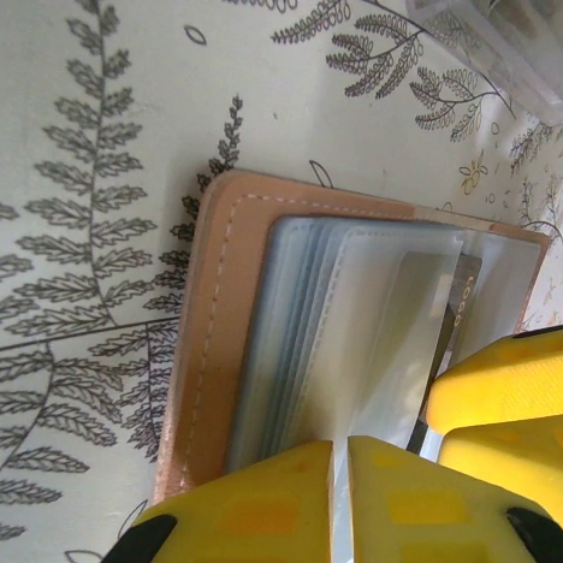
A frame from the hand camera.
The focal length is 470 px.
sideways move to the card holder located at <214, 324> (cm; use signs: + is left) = +2
